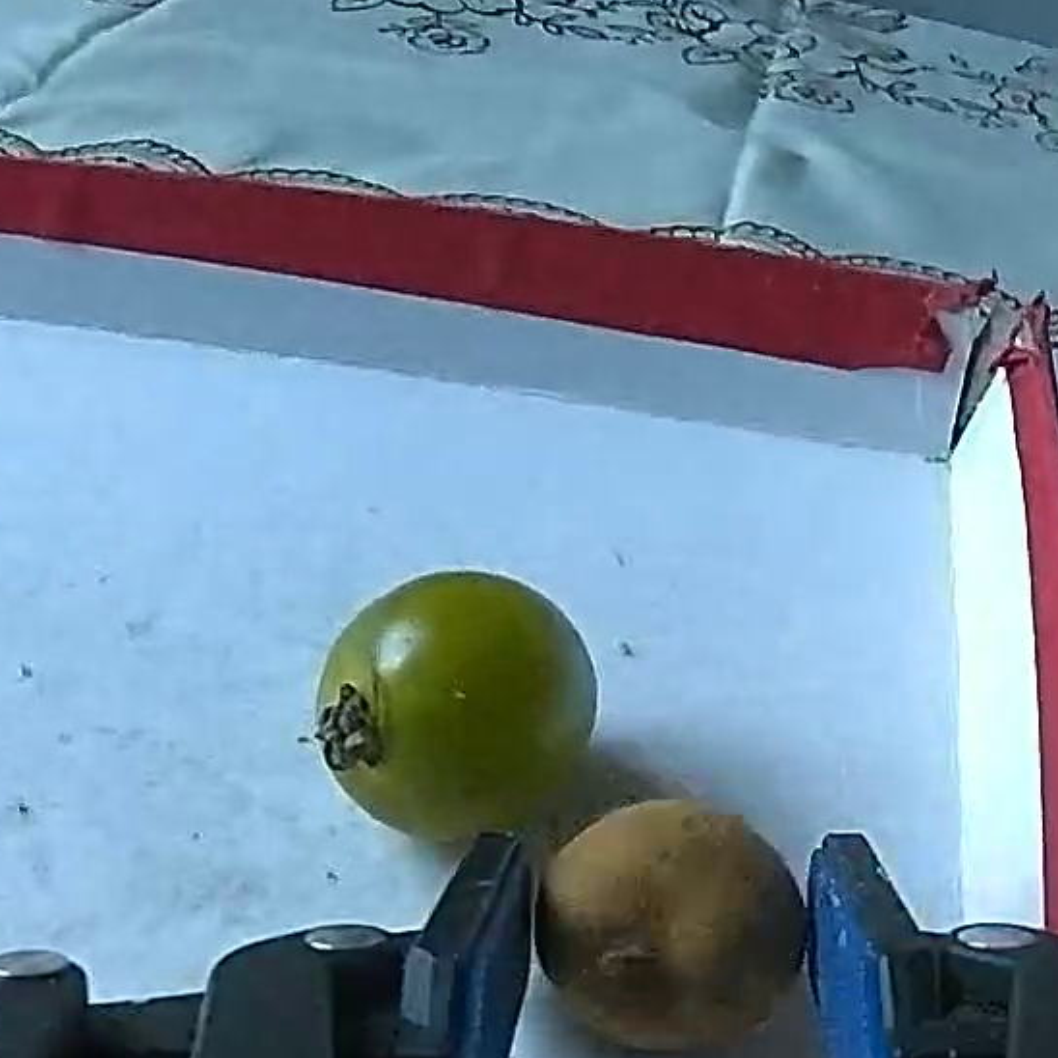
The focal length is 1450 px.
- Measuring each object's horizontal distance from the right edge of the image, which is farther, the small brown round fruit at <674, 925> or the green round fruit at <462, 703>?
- the green round fruit
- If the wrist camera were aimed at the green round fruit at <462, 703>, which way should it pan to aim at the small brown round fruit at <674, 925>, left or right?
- right
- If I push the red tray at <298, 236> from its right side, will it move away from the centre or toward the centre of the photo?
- away from the centre
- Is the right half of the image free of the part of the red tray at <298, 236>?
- yes
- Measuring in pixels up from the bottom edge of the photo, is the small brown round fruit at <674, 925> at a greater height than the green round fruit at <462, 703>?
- no
